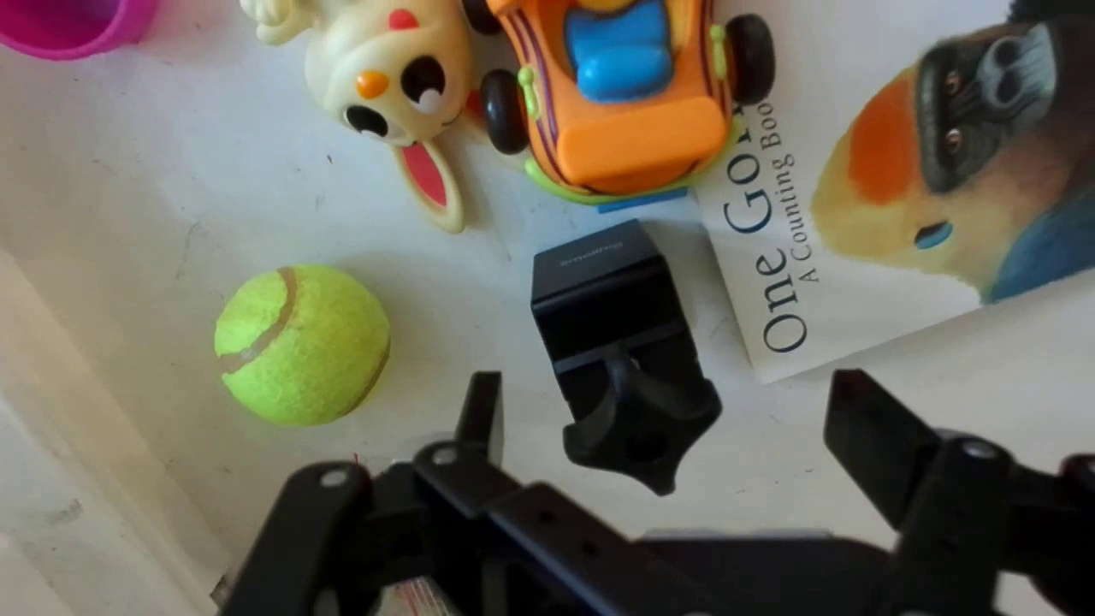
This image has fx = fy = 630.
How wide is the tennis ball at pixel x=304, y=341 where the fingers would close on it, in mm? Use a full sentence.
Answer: The width across the tennis ball at pixel x=304, y=341 works out to 58 millimeters.
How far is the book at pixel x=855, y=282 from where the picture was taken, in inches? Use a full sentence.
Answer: Looking through the camera, the book at pixel x=855, y=282 is about 10.0 inches away.
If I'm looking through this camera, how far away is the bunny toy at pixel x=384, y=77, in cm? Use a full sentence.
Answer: The distance between the lens and the bunny toy at pixel x=384, y=77 is 19.2 centimeters.
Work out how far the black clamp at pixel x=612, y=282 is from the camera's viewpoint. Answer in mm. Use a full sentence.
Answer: The z-distance from the camera to the black clamp at pixel x=612, y=282 is 198 millimeters.
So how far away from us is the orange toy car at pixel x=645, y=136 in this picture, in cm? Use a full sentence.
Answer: The orange toy car at pixel x=645, y=136 appears at a camera distance of 17.5 centimeters.
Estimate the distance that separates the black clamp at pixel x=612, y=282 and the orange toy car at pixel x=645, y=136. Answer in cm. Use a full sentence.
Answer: A straight line from the black clamp at pixel x=612, y=282 to the orange toy car at pixel x=645, y=136 would be 4.6 centimeters long.
